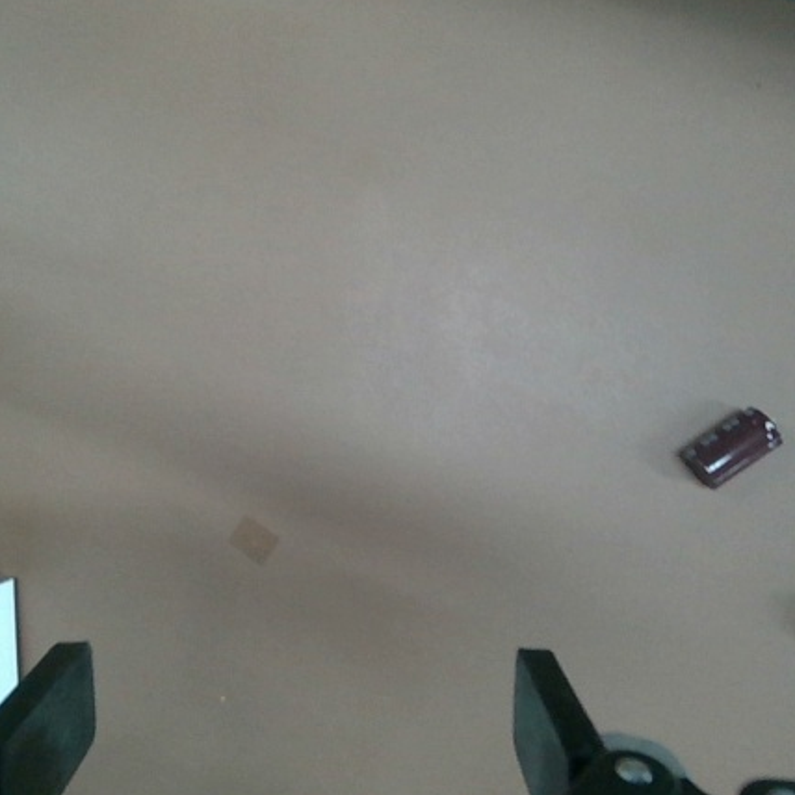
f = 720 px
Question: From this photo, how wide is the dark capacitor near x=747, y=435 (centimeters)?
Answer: 3.1

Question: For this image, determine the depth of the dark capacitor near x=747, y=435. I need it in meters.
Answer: 0.442

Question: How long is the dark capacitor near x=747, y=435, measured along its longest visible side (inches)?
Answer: 2.1

